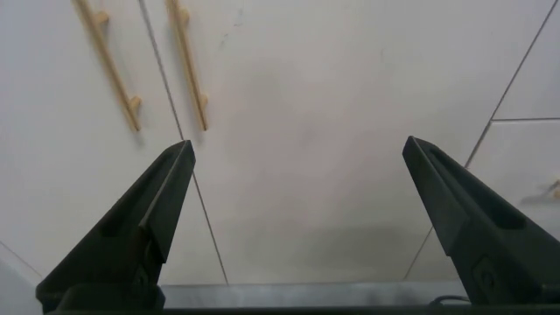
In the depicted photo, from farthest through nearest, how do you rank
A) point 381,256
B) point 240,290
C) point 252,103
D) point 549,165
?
point 240,290 > point 381,256 > point 549,165 > point 252,103

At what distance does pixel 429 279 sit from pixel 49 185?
2.515 ft

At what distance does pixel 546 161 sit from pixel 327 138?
0.337 m

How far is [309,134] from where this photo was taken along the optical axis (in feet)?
1.208

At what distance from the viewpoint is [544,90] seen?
0.334m

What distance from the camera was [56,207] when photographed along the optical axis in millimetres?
452

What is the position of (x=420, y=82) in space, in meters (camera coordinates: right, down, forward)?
(0.162, -0.089, 0.322)

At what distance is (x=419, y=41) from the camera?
29.2 cm

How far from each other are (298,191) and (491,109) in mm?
273

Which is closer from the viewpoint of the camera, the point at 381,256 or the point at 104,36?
the point at 104,36

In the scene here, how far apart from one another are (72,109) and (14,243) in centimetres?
36.0

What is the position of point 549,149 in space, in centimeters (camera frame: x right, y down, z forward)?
(38.5, -1.7, 39.9)

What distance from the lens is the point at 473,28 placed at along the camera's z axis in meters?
0.284

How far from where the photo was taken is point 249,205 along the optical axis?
462mm

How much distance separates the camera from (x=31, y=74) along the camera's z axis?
0.306 metres

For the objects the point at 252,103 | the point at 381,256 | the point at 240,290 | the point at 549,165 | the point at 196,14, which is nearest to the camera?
the point at 196,14

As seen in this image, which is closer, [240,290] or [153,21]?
[153,21]

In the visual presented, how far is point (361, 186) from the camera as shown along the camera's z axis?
437mm

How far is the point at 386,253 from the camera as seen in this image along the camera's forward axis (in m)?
0.570

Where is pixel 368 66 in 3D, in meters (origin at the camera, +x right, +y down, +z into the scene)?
(0.099, -0.103, 0.309)

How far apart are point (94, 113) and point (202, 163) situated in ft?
0.465

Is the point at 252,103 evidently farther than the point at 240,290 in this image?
No

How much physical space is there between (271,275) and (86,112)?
47.7 centimetres
